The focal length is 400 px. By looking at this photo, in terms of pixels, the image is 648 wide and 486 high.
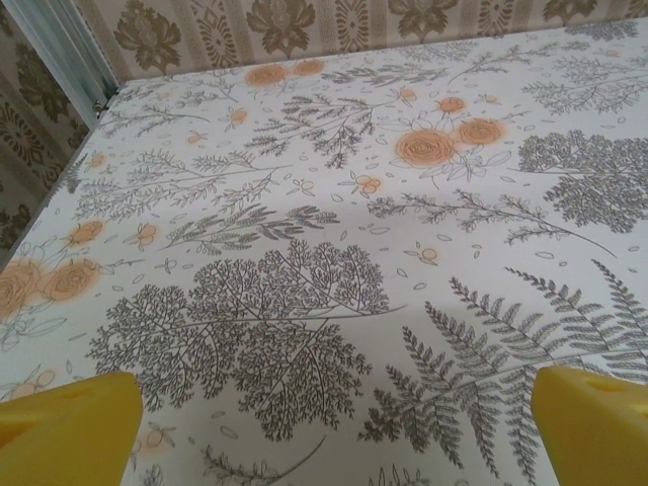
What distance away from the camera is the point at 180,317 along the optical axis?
0.683 ft

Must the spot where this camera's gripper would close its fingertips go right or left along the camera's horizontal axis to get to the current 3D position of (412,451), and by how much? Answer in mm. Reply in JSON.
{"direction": "right", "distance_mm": 32}

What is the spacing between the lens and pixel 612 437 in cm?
6.9

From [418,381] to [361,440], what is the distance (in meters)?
0.035

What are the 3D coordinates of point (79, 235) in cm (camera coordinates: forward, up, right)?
(26.0, 0.5, -16.5)

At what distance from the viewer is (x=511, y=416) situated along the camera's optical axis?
158 mm

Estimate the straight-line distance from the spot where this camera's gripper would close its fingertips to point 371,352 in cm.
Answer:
9.2

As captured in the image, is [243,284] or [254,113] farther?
[254,113]

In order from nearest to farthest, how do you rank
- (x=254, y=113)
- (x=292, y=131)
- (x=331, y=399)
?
1. (x=331, y=399)
2. (x=292, y=131)
3. (x=254, y=113)

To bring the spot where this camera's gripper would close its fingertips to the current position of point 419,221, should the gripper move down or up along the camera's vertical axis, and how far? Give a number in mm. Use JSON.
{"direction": "up", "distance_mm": 47}

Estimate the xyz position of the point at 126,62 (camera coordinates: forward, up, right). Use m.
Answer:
(0.426, 0.198, -0.220)

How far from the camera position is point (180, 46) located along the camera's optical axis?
1.361 feet

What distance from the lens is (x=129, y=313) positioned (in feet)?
0.702

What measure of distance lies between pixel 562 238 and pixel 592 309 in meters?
0.043

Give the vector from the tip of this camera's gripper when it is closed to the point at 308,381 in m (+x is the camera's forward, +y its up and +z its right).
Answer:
(0.084, -0.028, -0.010)

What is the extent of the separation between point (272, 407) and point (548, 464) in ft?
0.361

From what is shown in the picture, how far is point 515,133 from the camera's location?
0.270 meters

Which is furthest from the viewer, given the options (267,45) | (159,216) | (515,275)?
(267,45)

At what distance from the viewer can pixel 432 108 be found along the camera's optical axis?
0.984 feet

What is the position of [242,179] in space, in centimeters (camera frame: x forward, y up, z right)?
(27.4, 4.4, -5.9)

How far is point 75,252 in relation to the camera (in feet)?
0.819

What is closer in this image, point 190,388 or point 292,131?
point 190,388

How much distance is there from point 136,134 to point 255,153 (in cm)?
11.9

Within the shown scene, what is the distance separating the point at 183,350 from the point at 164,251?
0.072 meters

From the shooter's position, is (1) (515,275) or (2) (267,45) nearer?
(1) (515,275)

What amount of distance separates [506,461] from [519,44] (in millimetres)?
342

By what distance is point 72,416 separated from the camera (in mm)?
72
